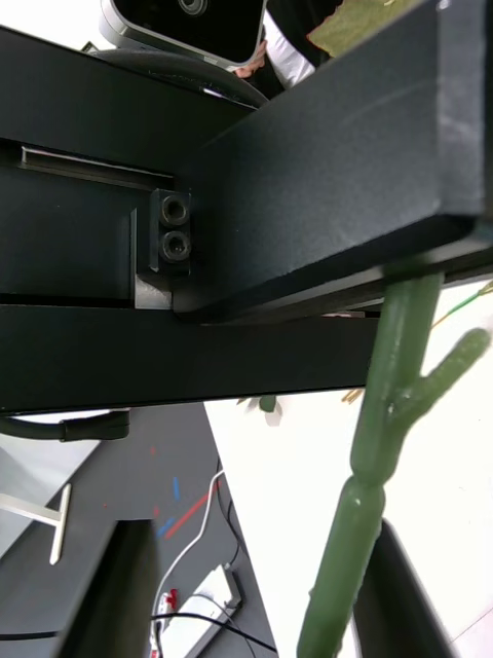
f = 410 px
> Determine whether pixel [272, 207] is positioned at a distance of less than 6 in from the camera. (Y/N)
Y
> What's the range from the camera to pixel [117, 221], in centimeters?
In this image, the depth of pixel [117, 221] is roughly 8.4 cm.
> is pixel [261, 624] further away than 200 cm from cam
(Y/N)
N
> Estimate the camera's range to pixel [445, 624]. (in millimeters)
From where the picture was taken, pixel [445, 624] is about 269 mm away.
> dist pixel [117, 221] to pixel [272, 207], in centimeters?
Going straight from pixel [117, 221] to pixel [272, 207] covers 3.7 cm.
